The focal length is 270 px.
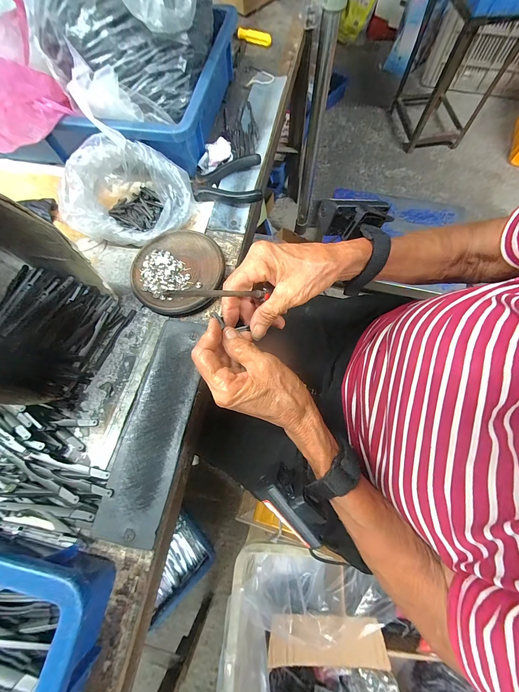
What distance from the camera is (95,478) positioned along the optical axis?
252 millimetres

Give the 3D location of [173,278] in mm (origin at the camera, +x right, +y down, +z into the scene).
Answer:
(-106, -83, 330)

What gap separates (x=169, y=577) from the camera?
0.707 metres

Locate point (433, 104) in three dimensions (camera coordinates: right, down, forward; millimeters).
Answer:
(827, -1145, 1271)

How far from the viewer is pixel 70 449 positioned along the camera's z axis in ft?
0.893

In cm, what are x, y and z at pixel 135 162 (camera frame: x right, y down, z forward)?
(-15.7, -23.2, 33.9)

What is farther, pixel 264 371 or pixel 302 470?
pixel 302 470

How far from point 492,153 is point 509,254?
156.5 cm

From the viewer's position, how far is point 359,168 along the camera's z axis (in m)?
1.273

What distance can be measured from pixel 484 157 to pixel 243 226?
156.2 centimetres

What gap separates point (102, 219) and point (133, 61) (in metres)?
0.200

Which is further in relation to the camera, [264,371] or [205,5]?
[205,5]

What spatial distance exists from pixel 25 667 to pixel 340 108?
77.11 inches

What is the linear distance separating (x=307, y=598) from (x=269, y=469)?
52.2 centimetres

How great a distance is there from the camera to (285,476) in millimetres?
240

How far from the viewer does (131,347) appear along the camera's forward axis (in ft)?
1.015

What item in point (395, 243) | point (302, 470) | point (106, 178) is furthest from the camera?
point (106, 178)

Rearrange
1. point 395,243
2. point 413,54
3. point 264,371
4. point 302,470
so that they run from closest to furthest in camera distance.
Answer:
point 264,371 < point 302,470 < point 395,243 < point 413,54

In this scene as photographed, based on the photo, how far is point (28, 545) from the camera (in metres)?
0.239

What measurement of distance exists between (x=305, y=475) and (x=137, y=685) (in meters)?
0.937

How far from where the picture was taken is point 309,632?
0.542 meters

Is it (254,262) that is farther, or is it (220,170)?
(220,170)

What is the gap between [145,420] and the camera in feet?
0.880
